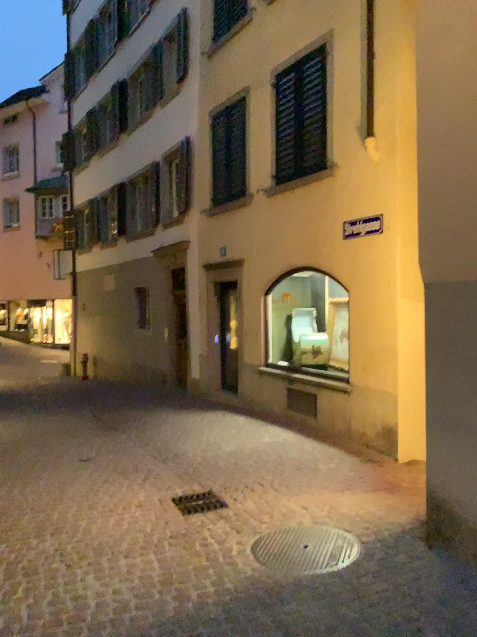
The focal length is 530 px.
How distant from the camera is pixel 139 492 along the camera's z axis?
478 centimetres

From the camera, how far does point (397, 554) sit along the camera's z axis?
3.29 m

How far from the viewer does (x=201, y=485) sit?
4.95 meters

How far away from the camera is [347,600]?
9.22ft

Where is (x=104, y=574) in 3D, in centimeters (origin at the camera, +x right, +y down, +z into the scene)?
(-80, 159, 317)

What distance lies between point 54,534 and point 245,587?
1590mm

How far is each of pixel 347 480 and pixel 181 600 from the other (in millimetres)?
2392

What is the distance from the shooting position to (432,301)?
3336 millimetres

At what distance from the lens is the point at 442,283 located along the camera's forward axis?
330 centimetres

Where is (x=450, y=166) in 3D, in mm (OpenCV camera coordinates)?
(1270, -865, 3148)

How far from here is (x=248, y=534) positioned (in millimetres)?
3754

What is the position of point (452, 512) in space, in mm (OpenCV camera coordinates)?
(1262, 1181, 3094)

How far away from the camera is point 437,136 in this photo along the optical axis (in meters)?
3.19

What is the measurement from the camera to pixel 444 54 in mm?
3078
